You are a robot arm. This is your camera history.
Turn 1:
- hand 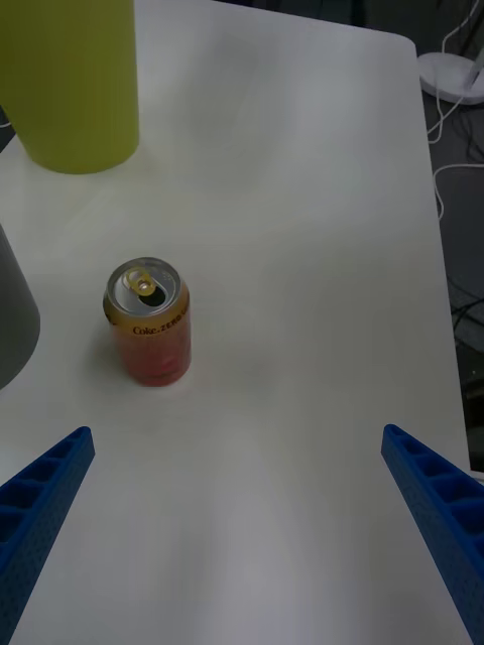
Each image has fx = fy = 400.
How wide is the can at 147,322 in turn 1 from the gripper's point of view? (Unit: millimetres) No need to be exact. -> 62
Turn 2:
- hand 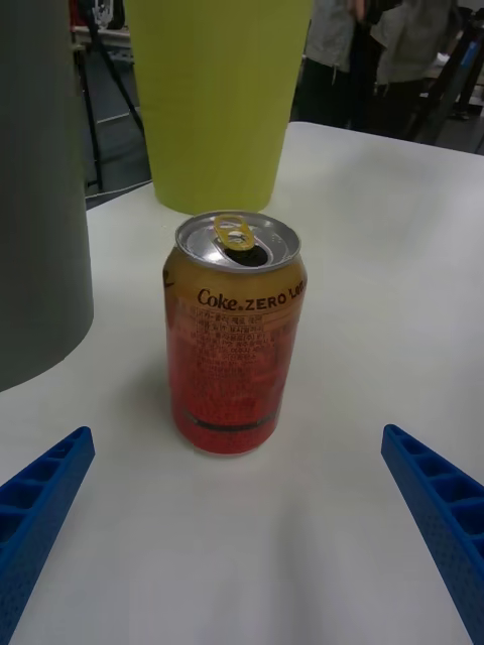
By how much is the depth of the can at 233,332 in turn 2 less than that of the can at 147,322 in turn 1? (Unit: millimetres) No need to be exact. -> 117
